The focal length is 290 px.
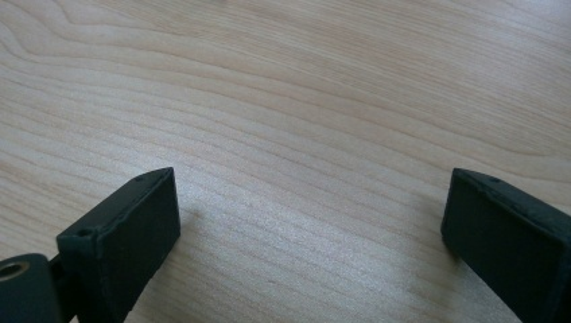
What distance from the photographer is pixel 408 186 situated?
0.348 ft

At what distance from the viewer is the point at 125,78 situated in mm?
131

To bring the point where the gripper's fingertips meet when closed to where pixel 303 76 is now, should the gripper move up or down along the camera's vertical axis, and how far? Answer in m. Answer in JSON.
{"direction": "up", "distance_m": 0.045}

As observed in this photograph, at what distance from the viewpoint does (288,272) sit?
9.4 cm

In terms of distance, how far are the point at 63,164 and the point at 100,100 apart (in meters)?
0.03

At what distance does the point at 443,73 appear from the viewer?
0.428ft

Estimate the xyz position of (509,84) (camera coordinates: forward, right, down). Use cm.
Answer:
(12.7, 9.9, -3.4)

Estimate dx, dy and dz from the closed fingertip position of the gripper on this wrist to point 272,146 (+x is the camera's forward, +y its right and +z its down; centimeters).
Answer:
(0.2, -1.4, -1.2)

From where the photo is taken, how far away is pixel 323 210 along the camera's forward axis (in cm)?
10.3

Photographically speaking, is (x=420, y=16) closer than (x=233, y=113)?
No

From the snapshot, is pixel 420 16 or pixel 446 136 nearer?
pixel 446 136

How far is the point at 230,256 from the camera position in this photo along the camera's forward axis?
3.81 inches

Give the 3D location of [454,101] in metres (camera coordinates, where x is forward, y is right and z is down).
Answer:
(0.123, 0.072, -0.025)

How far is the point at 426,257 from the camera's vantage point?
9.5cm

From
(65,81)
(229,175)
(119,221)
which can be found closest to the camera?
(119,221)

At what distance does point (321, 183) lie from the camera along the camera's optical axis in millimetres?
107

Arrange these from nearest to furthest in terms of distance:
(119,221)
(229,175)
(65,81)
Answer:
(119,221) < (229,175) < (65,81)

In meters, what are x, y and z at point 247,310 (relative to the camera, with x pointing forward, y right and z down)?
(0.090, -0.012, 0.046)

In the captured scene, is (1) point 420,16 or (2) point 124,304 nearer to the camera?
(2) point 124,304

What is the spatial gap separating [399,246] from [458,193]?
28 mm

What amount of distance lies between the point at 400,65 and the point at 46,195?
0.15 m

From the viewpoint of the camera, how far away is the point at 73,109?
0.12m

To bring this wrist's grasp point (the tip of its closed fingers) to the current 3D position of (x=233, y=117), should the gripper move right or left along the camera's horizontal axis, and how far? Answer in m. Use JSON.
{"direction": "left", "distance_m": 0.030}

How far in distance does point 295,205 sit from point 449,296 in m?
0.06

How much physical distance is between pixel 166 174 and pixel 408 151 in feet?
0.28

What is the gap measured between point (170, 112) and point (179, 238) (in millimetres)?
54

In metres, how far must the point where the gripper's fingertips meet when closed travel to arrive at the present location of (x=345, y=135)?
0.02
